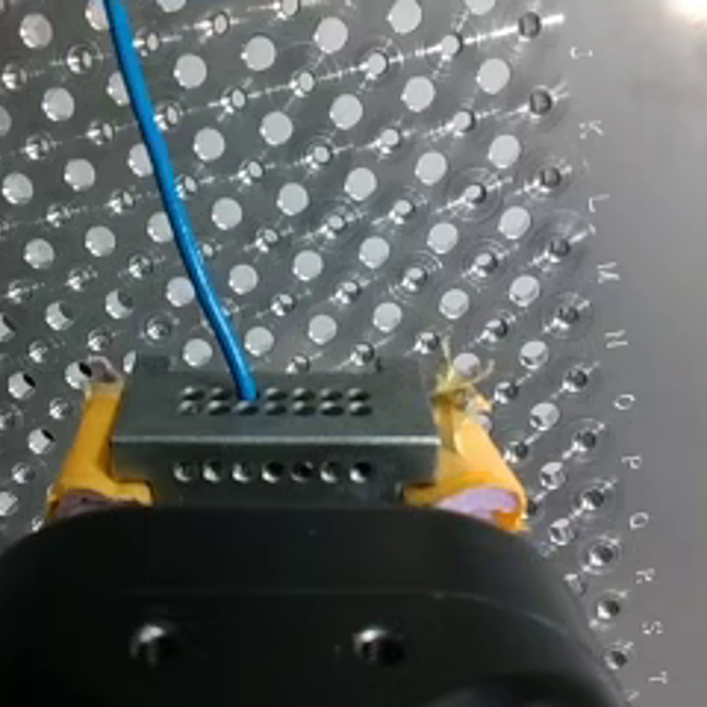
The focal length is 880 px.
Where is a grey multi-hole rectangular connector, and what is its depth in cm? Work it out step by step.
Pixel: (331, 440)
Edges: (116, 431), (434, 431)
Span in pixels = 434 - 116 = 318 px
True span ≈ 4.3 cm
Depth = focal length · true span / span in pixels = 880 · 4.3 / 318 = 11.9 cm
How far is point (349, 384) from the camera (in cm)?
12.7
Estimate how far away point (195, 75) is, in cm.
24.6
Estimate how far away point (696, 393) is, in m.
0.260
